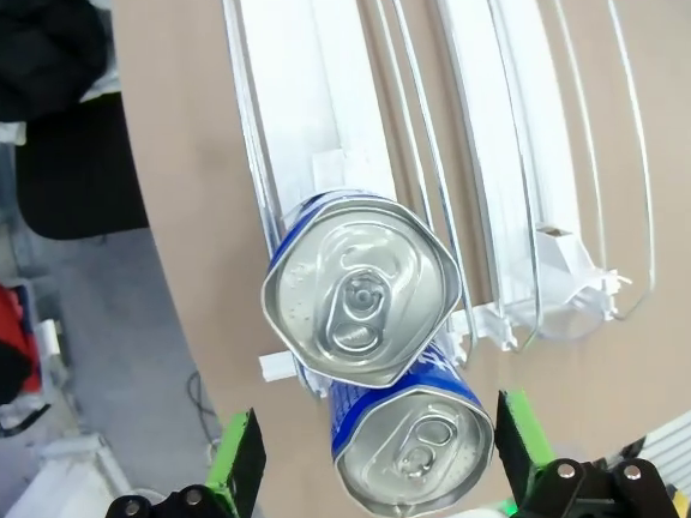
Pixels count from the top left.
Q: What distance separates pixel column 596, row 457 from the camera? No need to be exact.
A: Estimated at 30 cm.
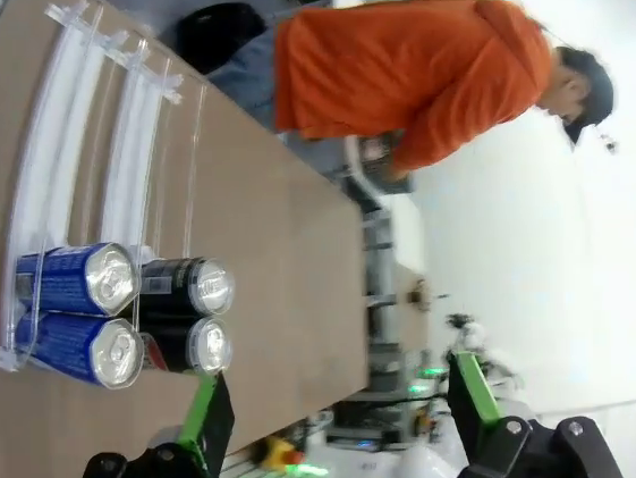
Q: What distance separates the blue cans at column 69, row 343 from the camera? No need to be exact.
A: Estimated at 25 cm.
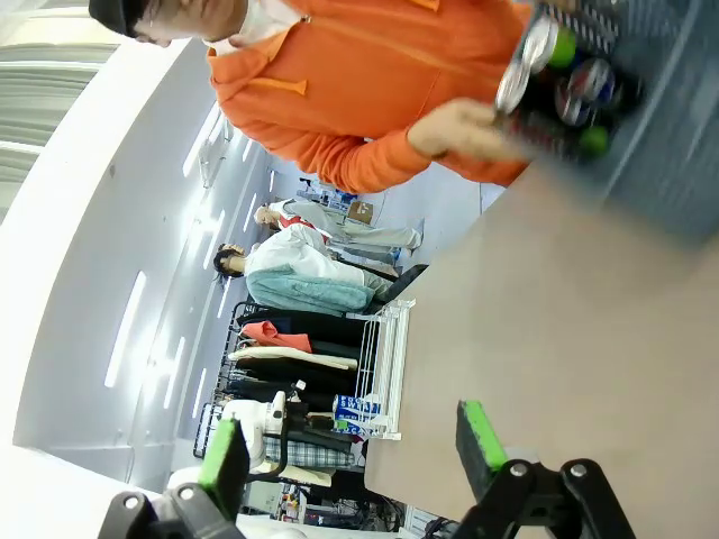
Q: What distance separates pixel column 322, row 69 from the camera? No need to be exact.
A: Estimated at 55 cm.
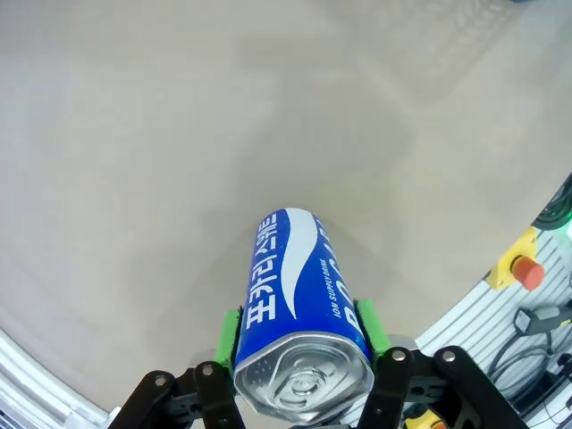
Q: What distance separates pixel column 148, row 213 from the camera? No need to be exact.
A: Estimated at 24 cm.
